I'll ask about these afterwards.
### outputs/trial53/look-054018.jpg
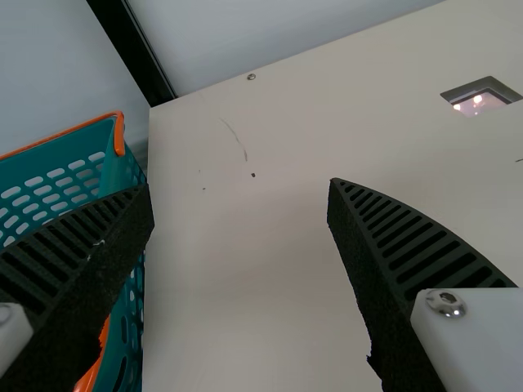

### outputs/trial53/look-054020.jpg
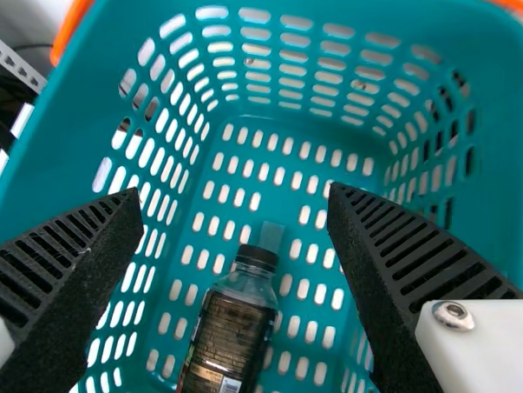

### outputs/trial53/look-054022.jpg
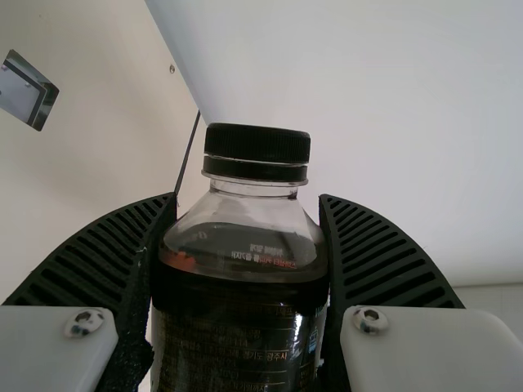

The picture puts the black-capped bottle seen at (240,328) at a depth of 88 mm.
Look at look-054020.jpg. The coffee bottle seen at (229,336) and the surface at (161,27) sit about 252 mm from each other.
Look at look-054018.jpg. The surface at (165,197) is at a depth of 368 mm.
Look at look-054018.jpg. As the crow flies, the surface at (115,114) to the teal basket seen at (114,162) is 113 mm.
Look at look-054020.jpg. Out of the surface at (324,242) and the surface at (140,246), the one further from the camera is the surface at (324,242).
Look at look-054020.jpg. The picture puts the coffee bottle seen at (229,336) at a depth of 277 mm.
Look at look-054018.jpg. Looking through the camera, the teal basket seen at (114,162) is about 331 mm away.
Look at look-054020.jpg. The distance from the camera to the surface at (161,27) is 260 mm.
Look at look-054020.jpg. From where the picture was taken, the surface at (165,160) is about 311 mm away.
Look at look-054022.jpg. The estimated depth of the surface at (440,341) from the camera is 61 mm.
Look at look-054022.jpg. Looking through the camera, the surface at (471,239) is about 922 mm away.
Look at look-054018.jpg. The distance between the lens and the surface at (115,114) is 413 mm.
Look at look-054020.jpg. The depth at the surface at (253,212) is 374 mm.
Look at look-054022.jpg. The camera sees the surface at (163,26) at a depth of 528 mm.
